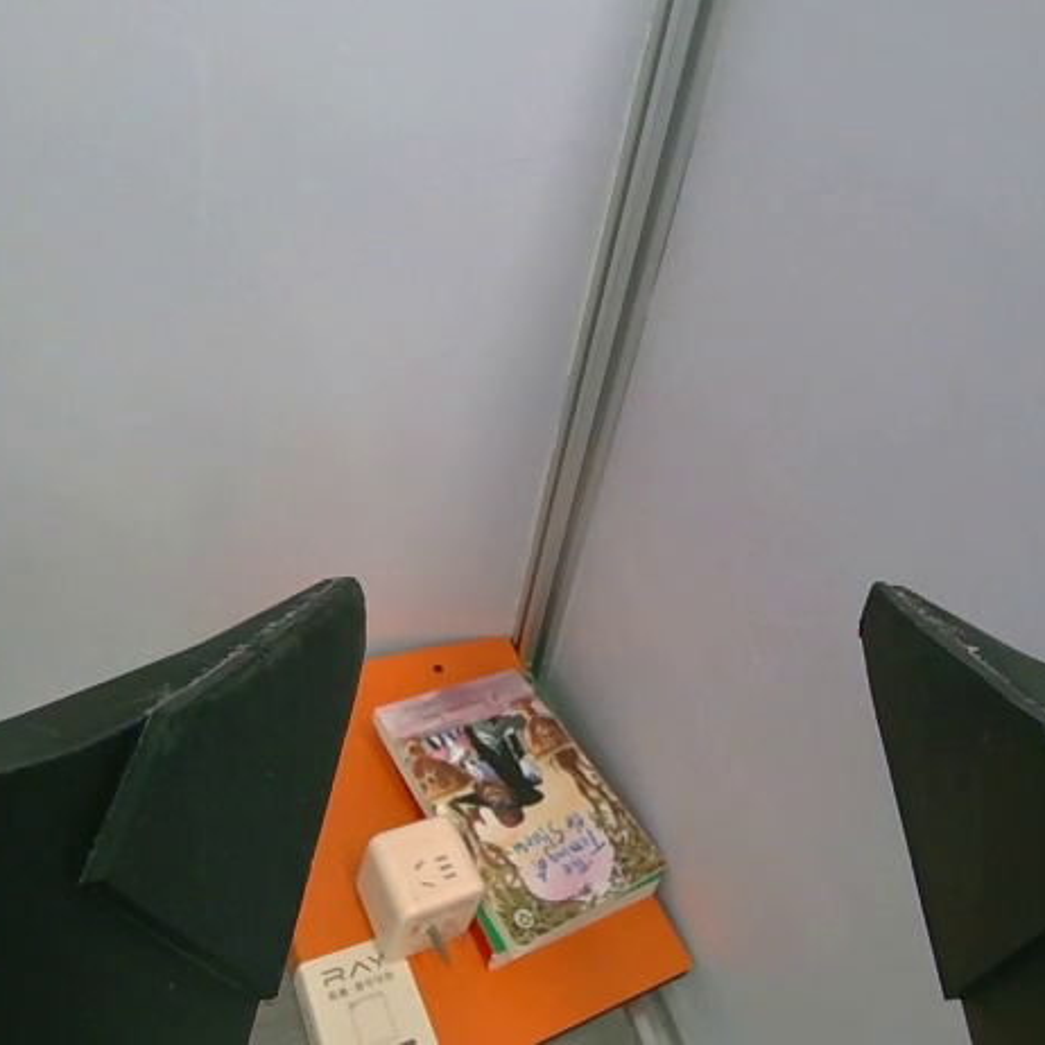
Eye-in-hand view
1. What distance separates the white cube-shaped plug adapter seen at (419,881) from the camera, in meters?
around 0.522 meters
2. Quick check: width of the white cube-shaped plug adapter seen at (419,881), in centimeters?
around 7.1 centimeters
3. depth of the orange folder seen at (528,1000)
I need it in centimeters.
around 53.7 centimeters
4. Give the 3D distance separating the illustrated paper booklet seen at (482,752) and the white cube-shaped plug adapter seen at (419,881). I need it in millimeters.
around 130 millimeters
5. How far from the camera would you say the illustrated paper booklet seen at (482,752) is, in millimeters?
around 643 millimeters
